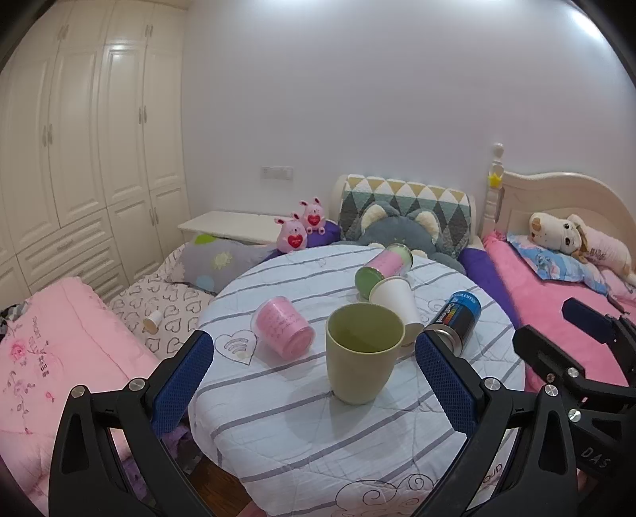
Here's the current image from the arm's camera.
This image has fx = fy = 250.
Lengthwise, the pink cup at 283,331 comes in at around 8.5cm.
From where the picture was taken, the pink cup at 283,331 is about 28.7cm away.
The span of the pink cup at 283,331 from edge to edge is 6.0cm.
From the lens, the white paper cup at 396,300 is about 33.0cm away.
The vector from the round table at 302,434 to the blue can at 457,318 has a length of 23.6cm.
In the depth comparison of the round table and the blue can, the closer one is the round table.
